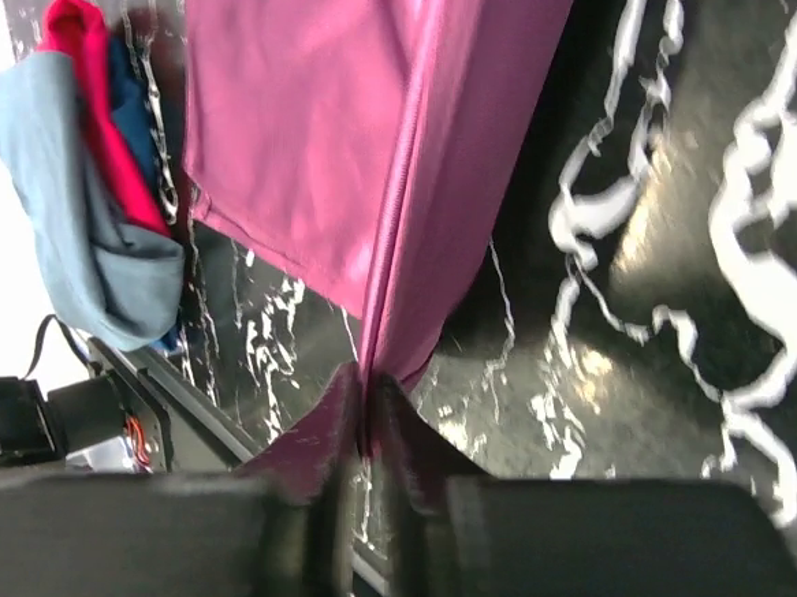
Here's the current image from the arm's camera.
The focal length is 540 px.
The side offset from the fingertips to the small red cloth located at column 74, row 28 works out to 7 inches to the left.
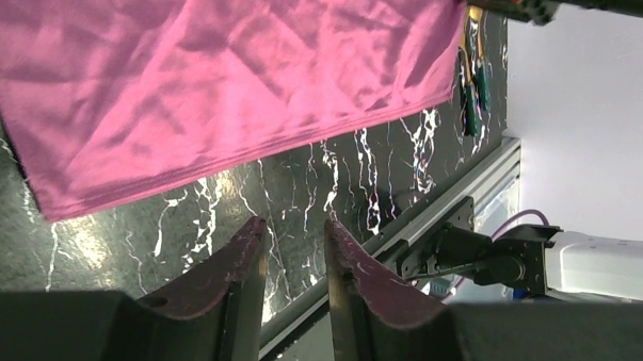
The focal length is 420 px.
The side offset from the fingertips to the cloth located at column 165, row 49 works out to 4 inches to the left.
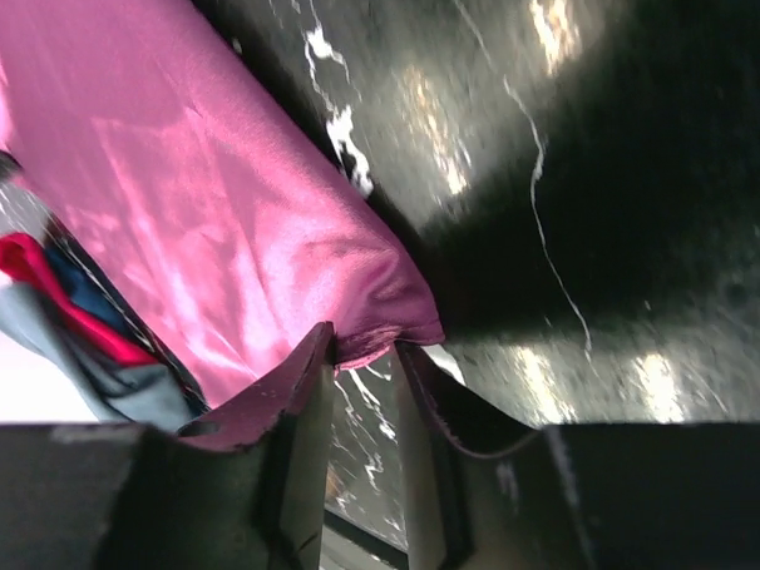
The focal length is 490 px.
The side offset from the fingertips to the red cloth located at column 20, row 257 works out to 11 inches to the left.
